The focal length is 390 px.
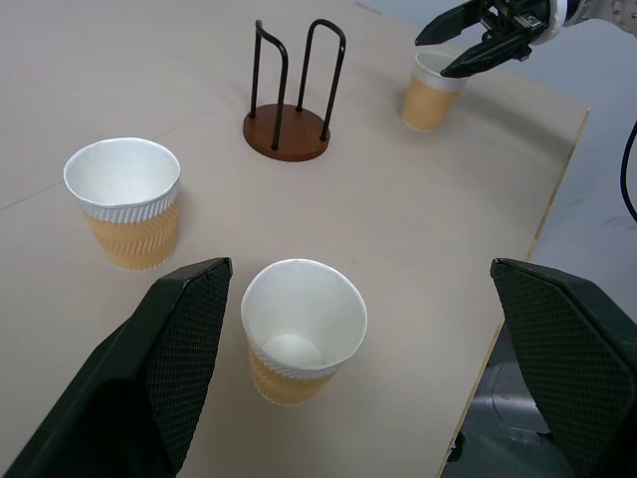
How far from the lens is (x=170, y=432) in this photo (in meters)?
0.07

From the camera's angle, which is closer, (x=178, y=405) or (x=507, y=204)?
(x=178, y=405)

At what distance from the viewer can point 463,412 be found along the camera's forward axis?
288 mm

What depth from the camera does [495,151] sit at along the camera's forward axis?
503mm

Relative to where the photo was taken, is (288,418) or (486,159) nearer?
(288,418)

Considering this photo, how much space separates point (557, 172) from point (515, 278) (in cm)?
49.5

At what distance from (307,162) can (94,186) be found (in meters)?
0.22

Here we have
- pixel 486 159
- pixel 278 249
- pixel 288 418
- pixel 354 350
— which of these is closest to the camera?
pixel 354 350

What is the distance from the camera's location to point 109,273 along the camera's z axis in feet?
1.00

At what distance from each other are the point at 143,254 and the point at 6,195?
159 mm

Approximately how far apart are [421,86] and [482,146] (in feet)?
0.38

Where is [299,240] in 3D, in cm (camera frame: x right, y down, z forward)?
(-1.8, 0.0, 36.0)

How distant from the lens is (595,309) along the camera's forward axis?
0.07 m

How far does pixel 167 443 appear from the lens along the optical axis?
6.6cm

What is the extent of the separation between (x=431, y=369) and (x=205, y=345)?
0.26 m

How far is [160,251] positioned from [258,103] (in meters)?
0.26

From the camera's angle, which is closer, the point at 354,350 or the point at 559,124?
the point at 354,350

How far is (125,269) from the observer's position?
0.30 m

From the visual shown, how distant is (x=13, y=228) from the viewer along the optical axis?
1.042 ft

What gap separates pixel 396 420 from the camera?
27.9cm

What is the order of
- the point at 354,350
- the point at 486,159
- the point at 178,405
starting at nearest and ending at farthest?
the point at 178,405 < the point at 354,350 < the point at 486,159

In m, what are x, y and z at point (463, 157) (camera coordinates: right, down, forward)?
(0.178, -0.102, 0.484)

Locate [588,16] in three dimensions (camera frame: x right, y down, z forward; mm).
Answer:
(262, -218, 375)
